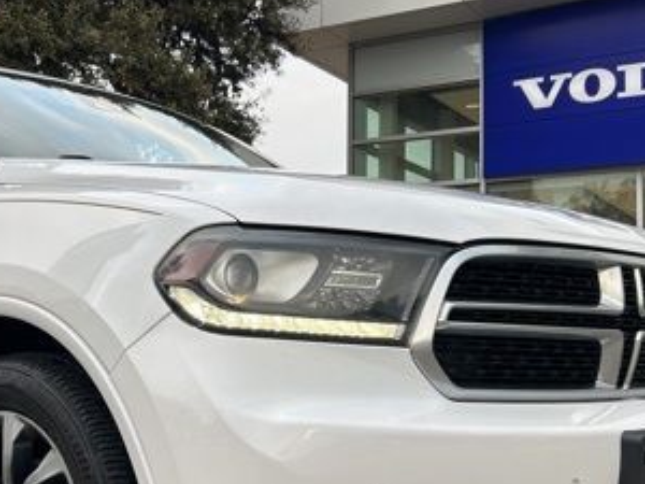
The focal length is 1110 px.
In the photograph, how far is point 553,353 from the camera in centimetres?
245

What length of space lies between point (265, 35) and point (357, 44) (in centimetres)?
187

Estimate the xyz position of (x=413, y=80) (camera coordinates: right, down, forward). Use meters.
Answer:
(1.15, -2.06, 14.47)

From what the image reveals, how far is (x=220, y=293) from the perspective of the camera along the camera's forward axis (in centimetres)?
210

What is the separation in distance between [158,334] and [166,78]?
948 centimetres

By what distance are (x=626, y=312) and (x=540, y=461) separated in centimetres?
59

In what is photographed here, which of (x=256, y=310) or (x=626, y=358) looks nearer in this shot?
(x=256, y=310)

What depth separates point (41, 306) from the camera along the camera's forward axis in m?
2.33

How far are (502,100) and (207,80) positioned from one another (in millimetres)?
3690

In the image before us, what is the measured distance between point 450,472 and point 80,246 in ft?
2.92

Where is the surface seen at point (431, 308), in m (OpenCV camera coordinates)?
(0.21, 0.13, 2.20)

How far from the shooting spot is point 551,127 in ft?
44.2

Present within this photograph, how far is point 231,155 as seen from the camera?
4.08 metres

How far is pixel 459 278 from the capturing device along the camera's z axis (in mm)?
2287

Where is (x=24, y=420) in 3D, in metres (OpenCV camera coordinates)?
(-0.66, 0.39, 2.38)

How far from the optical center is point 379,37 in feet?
47.9

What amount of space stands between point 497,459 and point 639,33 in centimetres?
1154

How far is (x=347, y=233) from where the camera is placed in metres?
2.21

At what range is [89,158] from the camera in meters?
3.15

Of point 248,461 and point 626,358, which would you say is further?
point 626,358
